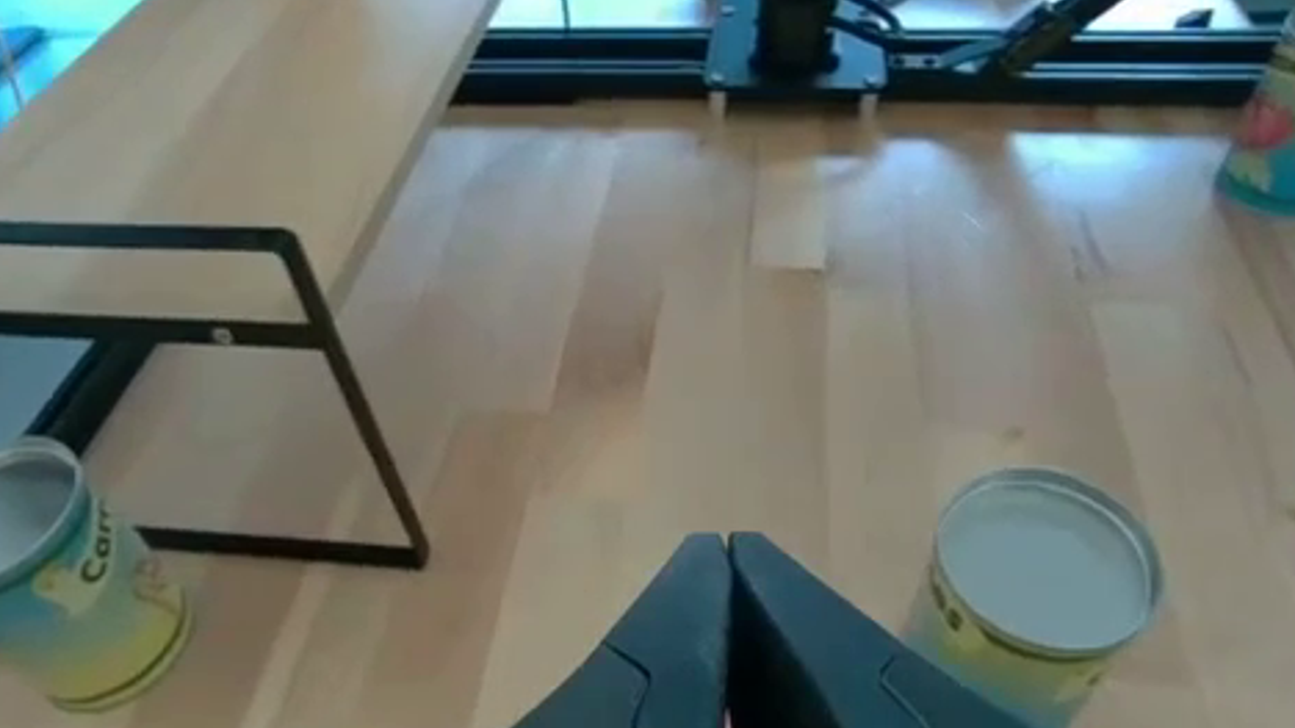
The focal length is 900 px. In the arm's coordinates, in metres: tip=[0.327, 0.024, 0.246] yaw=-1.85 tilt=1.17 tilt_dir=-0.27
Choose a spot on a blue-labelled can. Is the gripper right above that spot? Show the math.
Blue-labelled can: pixel (9, 549)
Going straight down, the gripper lands: below the image
Gap right in the image ≈ -0.241 m
Gap up in the image ≈ 0.134 m
Image right, in the arm's axes = (cos(yaw), sin(yaw)) = (cos(-1.85), sin(-1.85)) = (-0.276, -0.961)
Image up, in the arm's axes = (-sin(yaw), cos(yaw)) = (0.961, -0.276)
Move = gap right × image right + gap up × image up = -0.241 × (-0.276, -0.961) + 0.134 × (0.961, -0.276) = (0.195, 0.195) m
Goal = tip + move = (0.327, 0.024) + (0.195, 0.195) = (0.522, 0.219) m
Length of the move = √(0.195² + 0.195²) = 0.276 m
Lined up (within 0.02 m)? 0.276 ≥ 0.02, so no
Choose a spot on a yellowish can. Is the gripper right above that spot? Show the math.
Yellowish can: pixel (1044, 588)
Going straight down, the gripper lands: below the image
Gap right in the image ≈ 0.111 m
Gap up in the image ≈ 0.099 m
Image right, in the arm's axes = (cos(yaw), sin(yaw)) = (cos(-1.85), sin(-1.85)) = (-0.276, -0.961)
Image up, in the arm's axes = (-sin(yaw), cos(yaw)) = (0.961, -0.276)
Move = gap right × image right + gap up × image up = 0.111 × (-0.276, -0.961) + 0.099 × (0.961, -0.276) = (0.065, -0.134) m
Goal = tip + move = (0.327, 0.024) + (0.065, -0.134) = (0.392, -0.110) m
Length of the move = √(0.065² + (-0.134)²) = 0.149 m
Lined up (within 0.02 m)? 0.149 ≥ 0.02, so no
